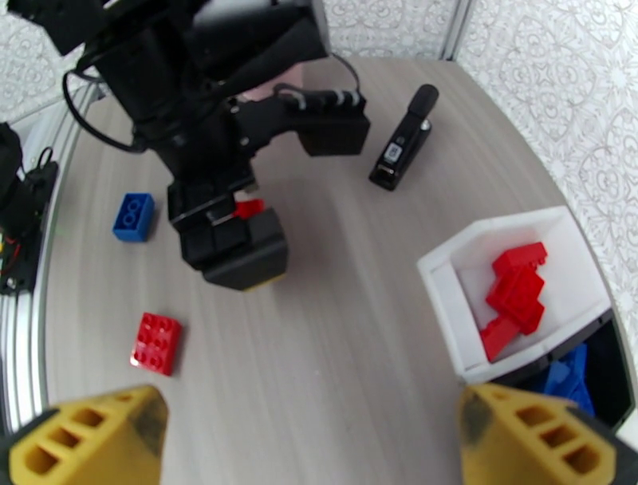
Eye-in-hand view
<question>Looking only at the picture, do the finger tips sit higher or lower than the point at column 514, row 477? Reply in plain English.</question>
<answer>In the picture, the finger tips appear higher than the point at column 514, row 477.</answer>
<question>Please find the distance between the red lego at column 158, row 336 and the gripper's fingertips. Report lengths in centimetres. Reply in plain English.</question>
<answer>Distance from the fingertips to the red lego at column 158, row 336: 20.4 centimetres.</answer>
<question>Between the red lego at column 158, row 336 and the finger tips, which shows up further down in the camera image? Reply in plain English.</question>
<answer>The finger tips are further down in the camera image.</answer>
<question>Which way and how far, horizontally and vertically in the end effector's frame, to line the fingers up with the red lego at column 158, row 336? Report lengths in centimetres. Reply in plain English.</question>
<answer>It's 13.1 centimetres to the left and 9.2 centimetres down in the gripper's frame.</answer>
